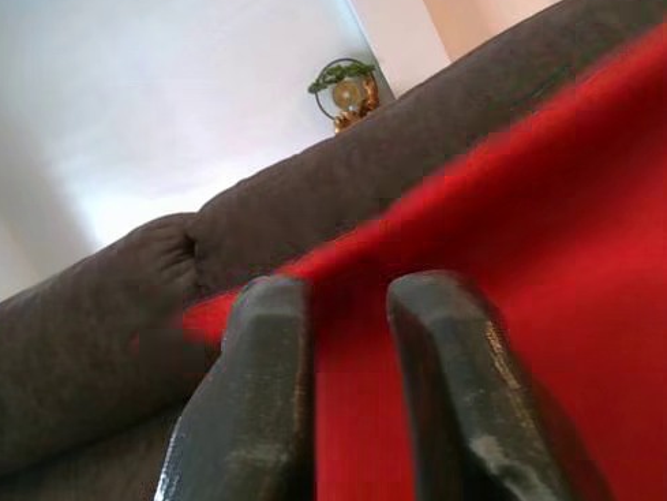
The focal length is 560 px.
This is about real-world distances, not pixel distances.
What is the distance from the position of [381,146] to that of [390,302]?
49.2 centimetres

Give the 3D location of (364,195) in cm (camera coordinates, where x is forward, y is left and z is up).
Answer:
(56.5, -3.0, 5.5)

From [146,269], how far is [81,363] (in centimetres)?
13.5

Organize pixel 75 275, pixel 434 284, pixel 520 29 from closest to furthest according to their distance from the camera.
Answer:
pixel 434 284 < pixel 520 29 < pixel 75 275

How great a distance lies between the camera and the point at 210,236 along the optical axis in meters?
0.629

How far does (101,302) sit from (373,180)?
1.132 ft

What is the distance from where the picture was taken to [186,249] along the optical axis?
654mm

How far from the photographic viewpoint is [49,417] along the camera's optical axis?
65.8 cm

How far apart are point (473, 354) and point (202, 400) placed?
0.032 metres

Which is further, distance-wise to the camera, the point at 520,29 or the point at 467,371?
the point at 520,29

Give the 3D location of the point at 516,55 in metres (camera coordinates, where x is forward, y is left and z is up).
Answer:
(0.543, -0.175, 0.187)

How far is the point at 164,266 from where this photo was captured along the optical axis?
645mm

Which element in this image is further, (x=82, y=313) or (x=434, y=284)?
(x=82, y=313)

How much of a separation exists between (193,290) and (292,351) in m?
0.594

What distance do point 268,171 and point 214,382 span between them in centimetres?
58.8

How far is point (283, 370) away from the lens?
63mm

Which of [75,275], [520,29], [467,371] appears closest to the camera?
[467,371]

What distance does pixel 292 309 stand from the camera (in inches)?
3.11

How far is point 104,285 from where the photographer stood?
646 mm

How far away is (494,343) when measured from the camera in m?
0.069

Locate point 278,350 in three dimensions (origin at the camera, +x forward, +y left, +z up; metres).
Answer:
(0.067, 0.007, -0.012)

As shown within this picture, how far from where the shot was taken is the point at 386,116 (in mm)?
584

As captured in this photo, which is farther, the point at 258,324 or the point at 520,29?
the point at 520,29
